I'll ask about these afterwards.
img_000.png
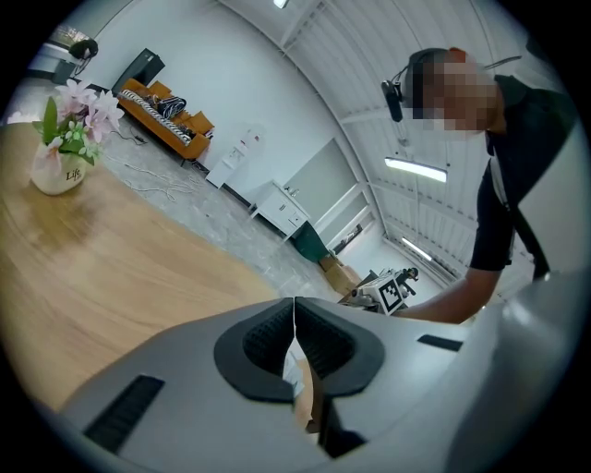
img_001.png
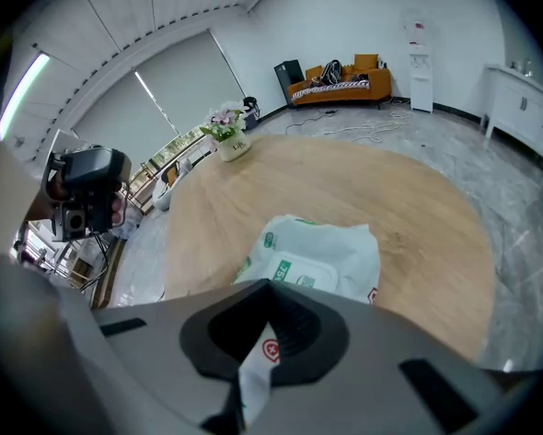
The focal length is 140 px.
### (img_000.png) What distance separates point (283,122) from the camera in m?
2.27

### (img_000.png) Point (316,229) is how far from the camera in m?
3.94

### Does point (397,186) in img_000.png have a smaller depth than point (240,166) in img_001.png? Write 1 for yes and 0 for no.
0

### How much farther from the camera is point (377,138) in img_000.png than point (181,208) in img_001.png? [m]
1.84

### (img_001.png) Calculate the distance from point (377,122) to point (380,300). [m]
1.82

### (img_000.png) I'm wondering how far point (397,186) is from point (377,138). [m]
1.32

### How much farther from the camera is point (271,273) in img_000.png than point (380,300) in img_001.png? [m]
1.42

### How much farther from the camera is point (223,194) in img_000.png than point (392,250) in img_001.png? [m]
2.10

